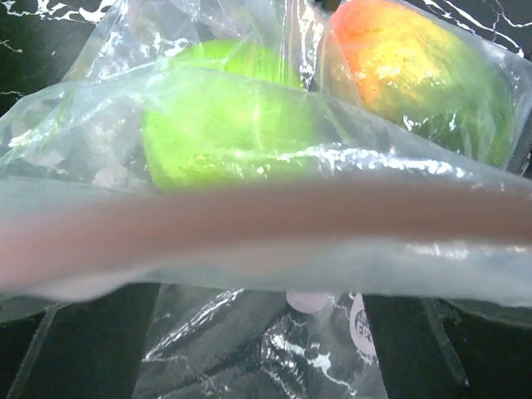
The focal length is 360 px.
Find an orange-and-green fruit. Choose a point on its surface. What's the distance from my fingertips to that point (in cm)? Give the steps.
Where the fingertips would meet: at (258, 245), depth: about 14.9 cm
Orange-and-green fruit: at (431, 86), depth: about 17.7 cm
Forward = object depth - fingertip depth = 17.7 - 14.9 = 2.8 cm
Right of the fingertips: about 8.5 cm
Down from the fingertips: about -7.5 cm
Total distance = sqrt(forward^2 + right^2 + down^2) = sqrt(2.8^2 + 8.5^2 + (-7.5)^2) = 11.7 cm
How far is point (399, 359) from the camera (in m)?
0.10
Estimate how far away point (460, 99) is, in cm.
18.0
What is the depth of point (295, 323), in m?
0.19
